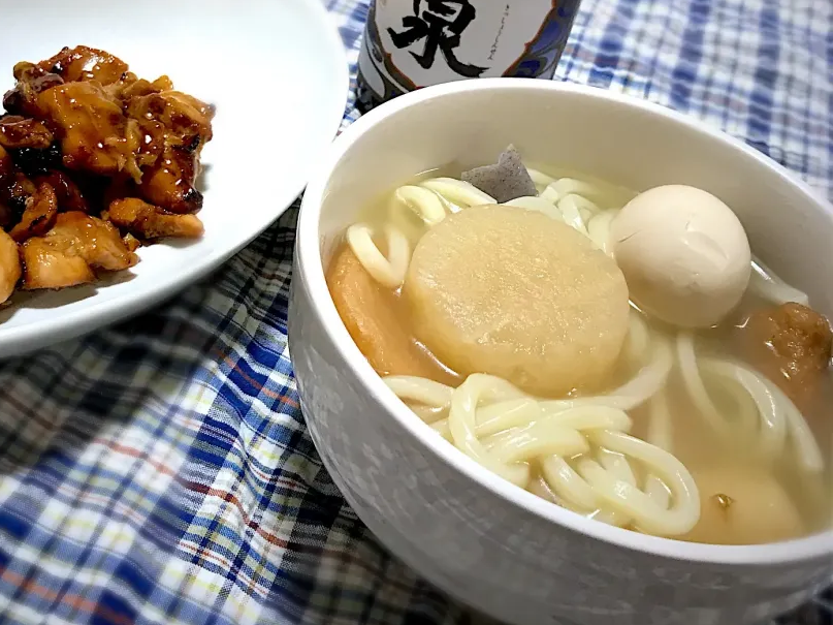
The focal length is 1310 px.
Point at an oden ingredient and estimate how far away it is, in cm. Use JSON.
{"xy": [517, 300], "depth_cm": 33.8}
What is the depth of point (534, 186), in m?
0.382
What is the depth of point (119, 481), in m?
0.345
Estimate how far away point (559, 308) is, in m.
0.338
